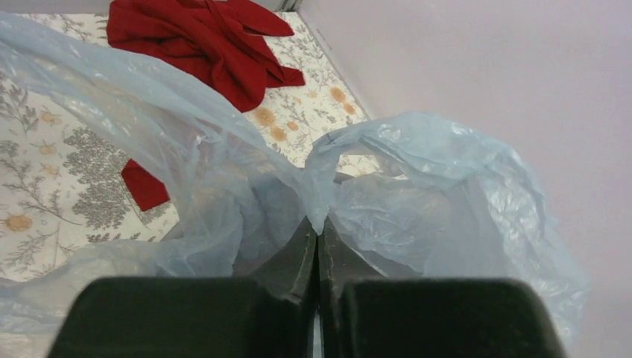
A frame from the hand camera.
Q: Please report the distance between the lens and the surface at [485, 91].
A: approx. 550 millimetres
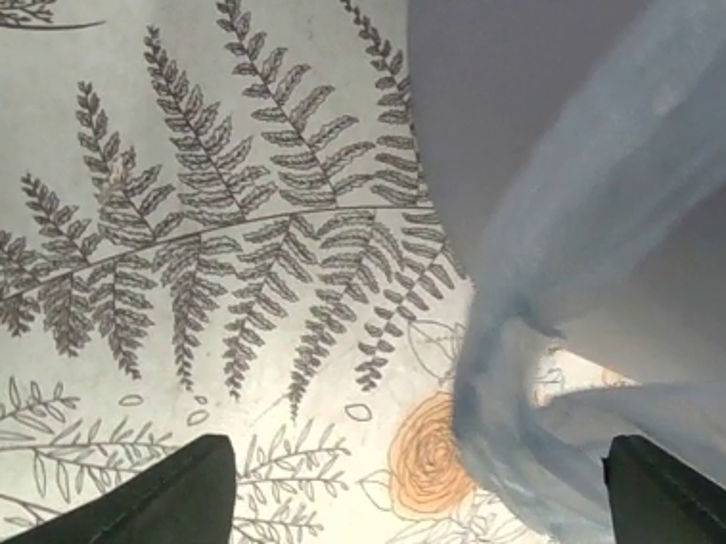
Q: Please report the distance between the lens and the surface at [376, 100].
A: approx. 206 millimetres
